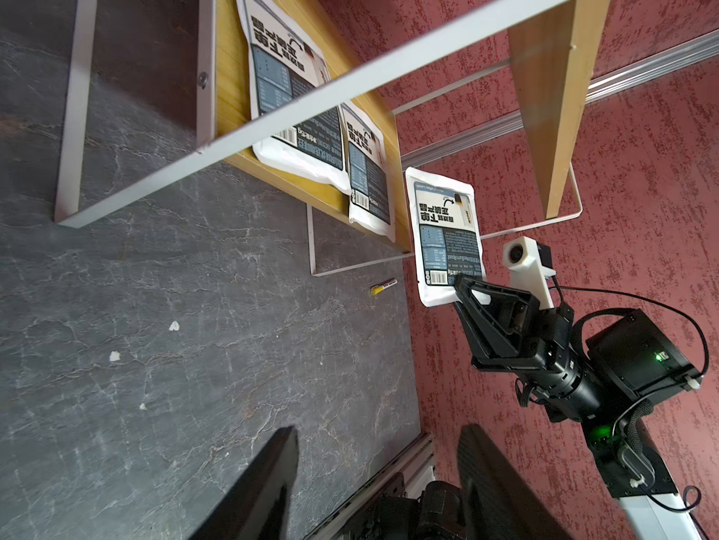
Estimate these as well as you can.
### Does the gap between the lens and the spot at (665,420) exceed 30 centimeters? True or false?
True

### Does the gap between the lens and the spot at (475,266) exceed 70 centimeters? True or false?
False

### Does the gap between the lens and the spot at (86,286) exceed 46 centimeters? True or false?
False

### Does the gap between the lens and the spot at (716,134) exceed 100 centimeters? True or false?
False

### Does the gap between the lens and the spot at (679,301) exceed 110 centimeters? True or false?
False

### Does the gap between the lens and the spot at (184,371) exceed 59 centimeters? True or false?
False

